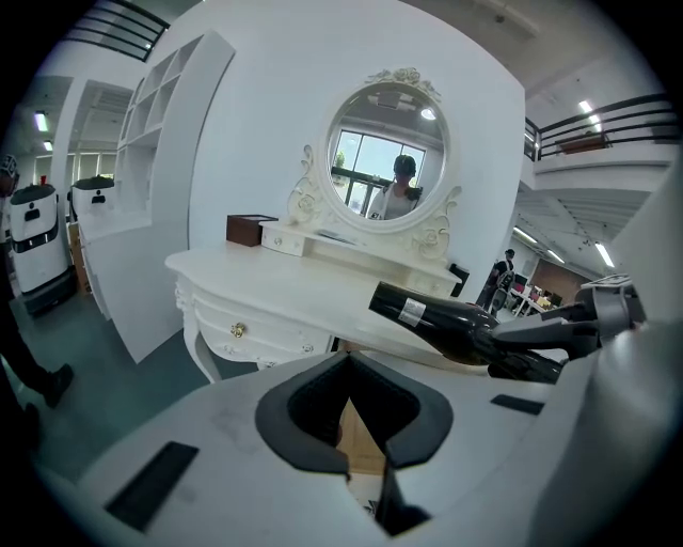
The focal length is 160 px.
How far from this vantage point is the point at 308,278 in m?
0.428

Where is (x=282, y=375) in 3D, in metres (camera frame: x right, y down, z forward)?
(-0.033, 0.053, 0.073)

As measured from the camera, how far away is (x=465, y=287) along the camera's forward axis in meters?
0.654

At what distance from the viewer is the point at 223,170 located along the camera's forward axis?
0.615 m

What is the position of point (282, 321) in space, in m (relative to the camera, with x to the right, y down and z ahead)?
(-0.124, 0.093, 0.301)

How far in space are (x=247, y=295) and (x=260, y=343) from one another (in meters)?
0.129

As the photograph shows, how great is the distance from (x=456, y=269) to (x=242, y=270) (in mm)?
733

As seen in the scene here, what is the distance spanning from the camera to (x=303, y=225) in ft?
2.047

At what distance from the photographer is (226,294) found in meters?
0.281

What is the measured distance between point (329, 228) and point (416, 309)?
1.668ft

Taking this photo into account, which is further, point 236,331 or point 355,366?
point 236,331

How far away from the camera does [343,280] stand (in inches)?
18.54

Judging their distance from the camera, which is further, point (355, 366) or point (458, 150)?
point (458, 150)

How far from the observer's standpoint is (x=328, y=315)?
0.302 m

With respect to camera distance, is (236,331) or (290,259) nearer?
(236,331)

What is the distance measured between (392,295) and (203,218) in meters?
1.061

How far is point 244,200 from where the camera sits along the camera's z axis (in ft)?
2.133

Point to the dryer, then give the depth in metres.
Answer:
(438, 315), 0.181 metres
